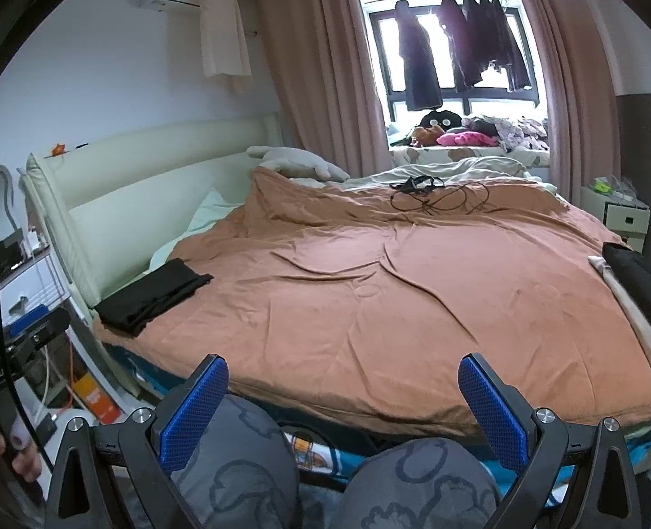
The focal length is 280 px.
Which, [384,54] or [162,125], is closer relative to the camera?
[162,125]

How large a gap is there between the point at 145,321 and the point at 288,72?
193.4 cm

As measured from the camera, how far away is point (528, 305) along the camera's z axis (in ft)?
1.192

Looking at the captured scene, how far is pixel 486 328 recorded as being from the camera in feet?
1.144

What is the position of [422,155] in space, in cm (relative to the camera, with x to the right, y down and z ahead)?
(64.2, -74.4, 169.4)

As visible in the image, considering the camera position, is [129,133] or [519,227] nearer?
[519,227]

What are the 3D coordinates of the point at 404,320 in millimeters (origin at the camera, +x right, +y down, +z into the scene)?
(123, 88, 417)

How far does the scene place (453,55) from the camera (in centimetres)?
158.5

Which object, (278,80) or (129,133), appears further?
(278,80)

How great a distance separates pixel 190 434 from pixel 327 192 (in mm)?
1163

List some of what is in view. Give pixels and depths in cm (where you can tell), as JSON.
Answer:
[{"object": "cream headboard", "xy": [168, 166], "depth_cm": 124.3}, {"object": "grey plush toy", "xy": [294, 161], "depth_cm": 139.1}, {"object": "white bedside cabinet", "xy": [622, 215]}, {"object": "pale cloth", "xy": [640, 328]}]

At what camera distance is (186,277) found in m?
0.707

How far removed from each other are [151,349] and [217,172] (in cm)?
129.7

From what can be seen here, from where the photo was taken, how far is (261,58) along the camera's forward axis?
69.16 inches

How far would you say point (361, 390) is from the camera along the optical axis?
0.331 m

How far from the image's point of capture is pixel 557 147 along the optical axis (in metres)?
1.141

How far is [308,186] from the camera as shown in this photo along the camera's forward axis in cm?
131.2

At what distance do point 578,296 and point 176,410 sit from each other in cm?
55.1
